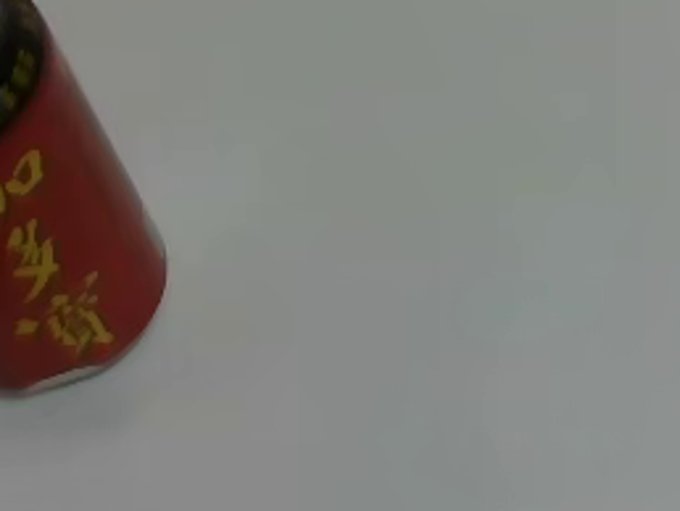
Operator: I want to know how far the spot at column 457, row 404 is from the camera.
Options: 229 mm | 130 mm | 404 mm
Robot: 404 mm
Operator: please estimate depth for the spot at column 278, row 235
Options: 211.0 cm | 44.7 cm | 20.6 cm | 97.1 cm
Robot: 44.7 cm
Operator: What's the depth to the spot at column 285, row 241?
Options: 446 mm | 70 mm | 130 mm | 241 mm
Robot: 446 mm
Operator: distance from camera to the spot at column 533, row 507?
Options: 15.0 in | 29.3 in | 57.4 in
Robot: 15.0 in
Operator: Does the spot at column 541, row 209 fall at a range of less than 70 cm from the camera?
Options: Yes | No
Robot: Yes
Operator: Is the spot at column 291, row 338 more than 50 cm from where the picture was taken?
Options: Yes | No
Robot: No
